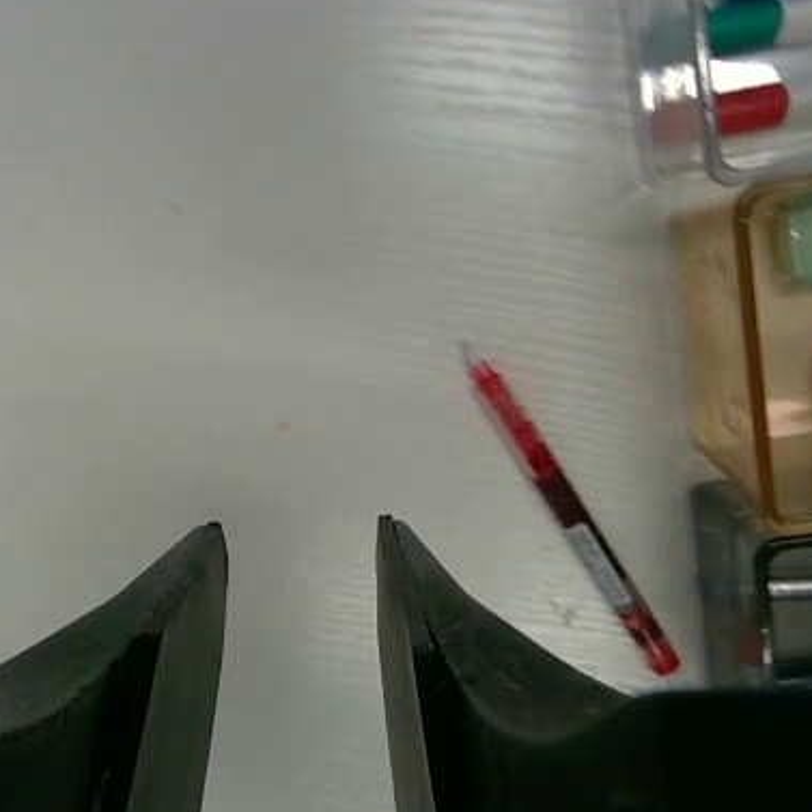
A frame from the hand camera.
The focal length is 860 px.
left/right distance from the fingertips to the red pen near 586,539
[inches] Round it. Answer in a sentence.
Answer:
The lateral offset of the red pen near 586,539 from the gripper fingertips is 3 in to the right.
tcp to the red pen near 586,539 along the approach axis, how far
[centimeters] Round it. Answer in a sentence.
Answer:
Along the gripper's pointing direction, the red pen near 586,539 lies ahead of the fingertips by 6 cm.
